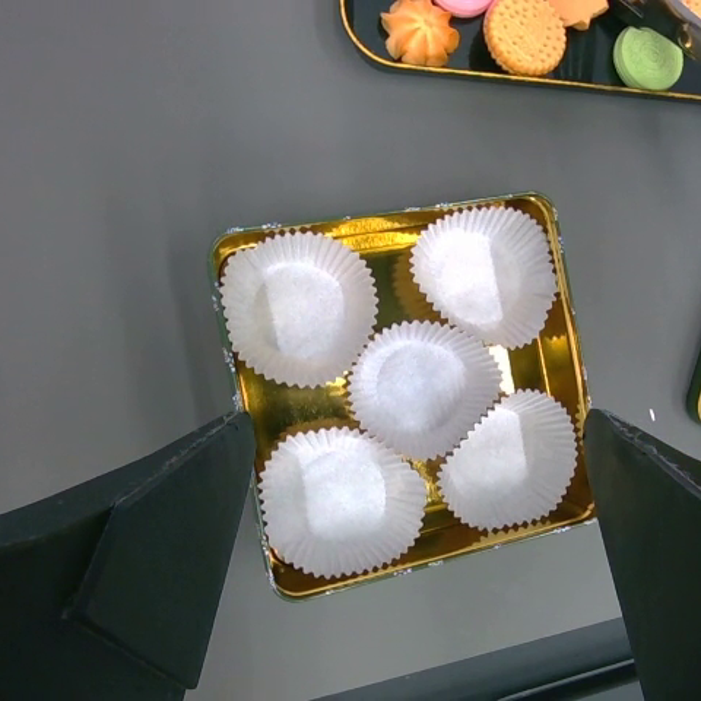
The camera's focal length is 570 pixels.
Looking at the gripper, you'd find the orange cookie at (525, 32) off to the right in this shot.
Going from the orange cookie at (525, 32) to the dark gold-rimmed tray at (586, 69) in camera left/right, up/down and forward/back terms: 4.2 cm to the right, 0.9 cm down and 2.4 cm forward.
